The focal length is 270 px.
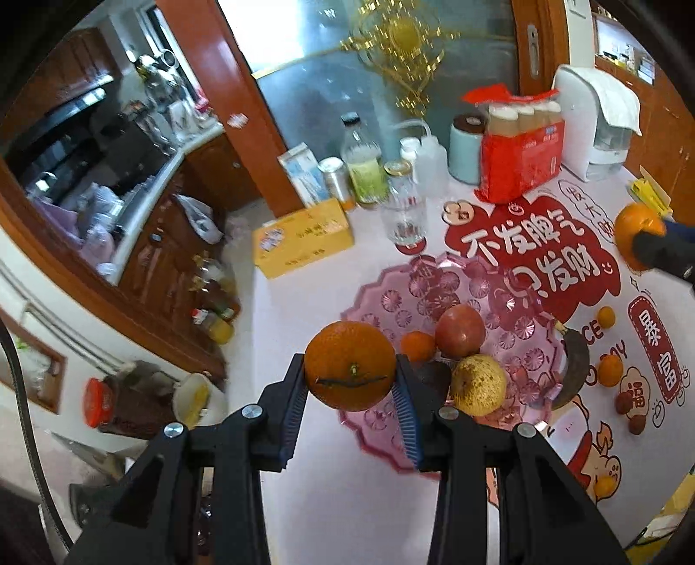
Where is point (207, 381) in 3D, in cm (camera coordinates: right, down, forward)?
(-65.4, 40.8, 109.6)

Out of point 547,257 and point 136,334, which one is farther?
point 136,334

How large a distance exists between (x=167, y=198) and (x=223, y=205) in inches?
26.16

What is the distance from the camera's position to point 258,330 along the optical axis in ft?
1.449

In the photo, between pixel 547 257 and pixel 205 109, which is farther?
pixel 205 109

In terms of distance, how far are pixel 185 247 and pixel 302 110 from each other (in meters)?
1.239

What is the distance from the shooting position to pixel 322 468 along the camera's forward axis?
29.4cm

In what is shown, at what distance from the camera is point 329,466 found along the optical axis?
294 mm

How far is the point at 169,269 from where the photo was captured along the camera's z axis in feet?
3.799

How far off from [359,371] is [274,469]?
4.7 cm

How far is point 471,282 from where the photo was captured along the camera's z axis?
13.10 inches

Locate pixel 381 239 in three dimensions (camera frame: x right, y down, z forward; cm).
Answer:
(6.5, -10.1, 47.8)

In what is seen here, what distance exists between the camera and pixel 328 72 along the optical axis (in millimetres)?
383

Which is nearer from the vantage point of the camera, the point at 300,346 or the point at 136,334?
the point at 300,346

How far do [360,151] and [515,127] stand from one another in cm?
28.8

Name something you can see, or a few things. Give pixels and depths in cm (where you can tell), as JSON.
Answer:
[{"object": "yellow pear", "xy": [478, 385], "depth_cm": 24.4}, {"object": "glass", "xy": [404, 222]}, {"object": "red apple", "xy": [461, 330], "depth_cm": 28.7}, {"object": "pink scalloped fruit tray", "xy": [378, 300], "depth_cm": 35.0}, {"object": "yellow box", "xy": [304, 237], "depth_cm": 46.4}, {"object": "white appliance", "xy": [595, 126]}]

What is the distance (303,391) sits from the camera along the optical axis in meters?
0.102

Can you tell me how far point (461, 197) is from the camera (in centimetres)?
48.7
